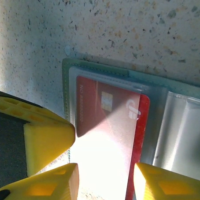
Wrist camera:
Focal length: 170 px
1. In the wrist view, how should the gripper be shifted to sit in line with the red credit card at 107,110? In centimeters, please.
right: 0.1, then up: 2.3
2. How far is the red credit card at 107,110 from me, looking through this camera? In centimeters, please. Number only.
10.6
